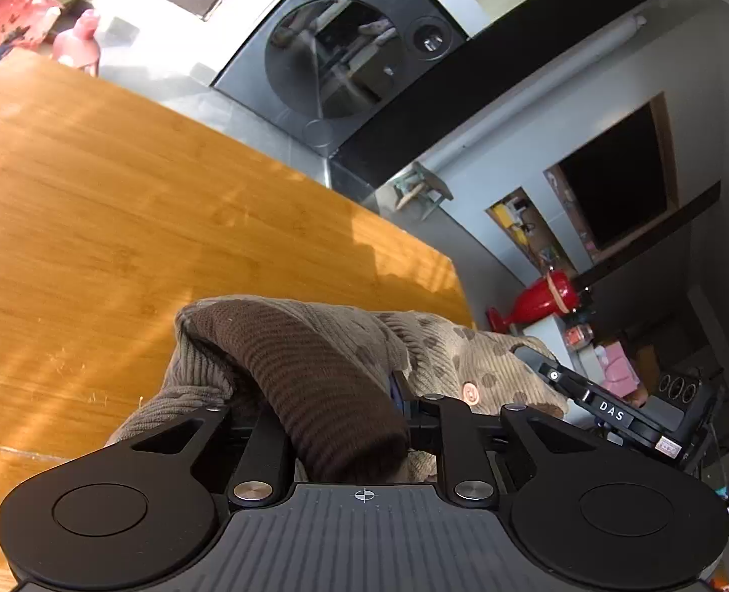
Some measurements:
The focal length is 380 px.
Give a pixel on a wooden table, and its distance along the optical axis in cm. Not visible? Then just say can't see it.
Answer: (111,200), 18.1 cm
